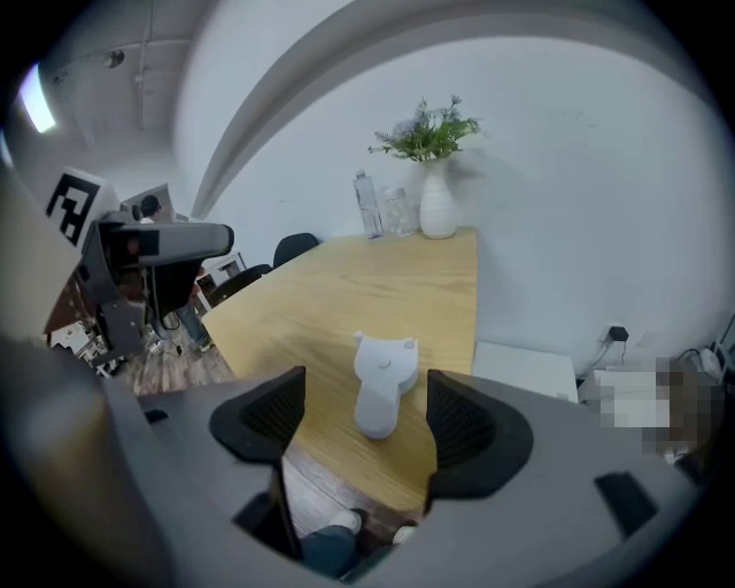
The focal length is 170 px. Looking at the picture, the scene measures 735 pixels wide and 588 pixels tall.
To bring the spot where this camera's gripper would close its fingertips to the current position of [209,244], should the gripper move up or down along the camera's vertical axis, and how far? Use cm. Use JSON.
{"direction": "up", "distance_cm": 8.7}

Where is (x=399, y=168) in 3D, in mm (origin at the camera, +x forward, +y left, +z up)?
(484, -99, 381)

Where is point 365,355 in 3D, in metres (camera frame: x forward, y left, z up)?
(0.147, 0.002, -0.059)

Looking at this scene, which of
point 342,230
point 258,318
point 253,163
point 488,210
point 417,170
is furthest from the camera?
point 253,163

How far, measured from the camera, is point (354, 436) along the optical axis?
10.4 centimetres

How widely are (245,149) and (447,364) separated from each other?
4.622 ft

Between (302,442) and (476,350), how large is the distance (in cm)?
68.6

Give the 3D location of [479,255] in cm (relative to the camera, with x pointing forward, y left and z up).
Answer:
(48.8, -35.1, 10.3)

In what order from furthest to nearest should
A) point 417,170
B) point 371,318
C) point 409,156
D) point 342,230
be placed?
point 342,230
point 417,170
point 409,156
point 371,318

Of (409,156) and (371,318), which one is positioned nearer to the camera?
(371,318)

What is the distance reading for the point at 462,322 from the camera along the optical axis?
176 mm

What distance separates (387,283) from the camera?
11.42 inches

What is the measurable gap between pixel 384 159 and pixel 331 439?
664 mm

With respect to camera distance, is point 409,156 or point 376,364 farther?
point 409,156

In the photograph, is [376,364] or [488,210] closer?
[376,364]

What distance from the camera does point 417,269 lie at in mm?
310

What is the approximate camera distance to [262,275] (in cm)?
110.4

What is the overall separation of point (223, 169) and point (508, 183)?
1.807 m

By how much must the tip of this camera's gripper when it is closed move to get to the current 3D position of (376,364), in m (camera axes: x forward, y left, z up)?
(0.030, -0.014, -0.010)

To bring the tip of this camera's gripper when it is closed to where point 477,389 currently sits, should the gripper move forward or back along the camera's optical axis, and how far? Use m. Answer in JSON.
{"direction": "back", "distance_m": 0.048}

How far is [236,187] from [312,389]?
1.550 m

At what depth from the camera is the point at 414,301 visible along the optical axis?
230mm

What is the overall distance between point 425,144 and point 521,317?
61.3 centimetres

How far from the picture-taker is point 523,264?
0.424m

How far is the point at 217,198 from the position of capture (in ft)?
4.213

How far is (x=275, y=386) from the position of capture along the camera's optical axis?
0.212ft

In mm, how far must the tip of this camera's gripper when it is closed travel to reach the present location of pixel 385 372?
32
